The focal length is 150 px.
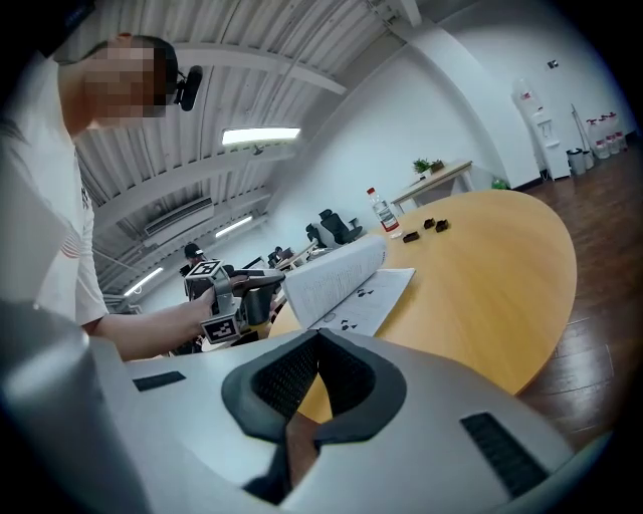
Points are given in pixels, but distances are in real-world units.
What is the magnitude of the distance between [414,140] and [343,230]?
2.161 meters

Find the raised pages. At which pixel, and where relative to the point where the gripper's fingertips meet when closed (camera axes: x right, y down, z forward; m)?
(338, 273), offset (0.051, -0.006, 0.246)

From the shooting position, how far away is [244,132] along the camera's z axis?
1371 mm

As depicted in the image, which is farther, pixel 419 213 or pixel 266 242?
pixel 266 242

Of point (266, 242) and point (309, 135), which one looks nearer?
point (309, 135)

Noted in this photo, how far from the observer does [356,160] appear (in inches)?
98.19

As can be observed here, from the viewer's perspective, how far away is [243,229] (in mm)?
4568

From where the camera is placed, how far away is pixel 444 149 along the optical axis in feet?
5.150

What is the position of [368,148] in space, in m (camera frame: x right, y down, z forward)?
(0.850, -1.829, 2.252)

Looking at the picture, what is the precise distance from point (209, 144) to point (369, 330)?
291.9 cm

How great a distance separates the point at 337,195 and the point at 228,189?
2.585m

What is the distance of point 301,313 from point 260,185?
15.361ft

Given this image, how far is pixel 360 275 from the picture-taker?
37.7cm

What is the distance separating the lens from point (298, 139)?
9.303 feet

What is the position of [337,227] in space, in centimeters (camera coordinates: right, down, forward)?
(39.5, -57.6, 329.6)

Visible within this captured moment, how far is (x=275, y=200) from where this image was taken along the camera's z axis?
4.424m

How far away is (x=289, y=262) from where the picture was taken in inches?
117.21

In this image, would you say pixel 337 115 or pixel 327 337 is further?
pixel 337 115
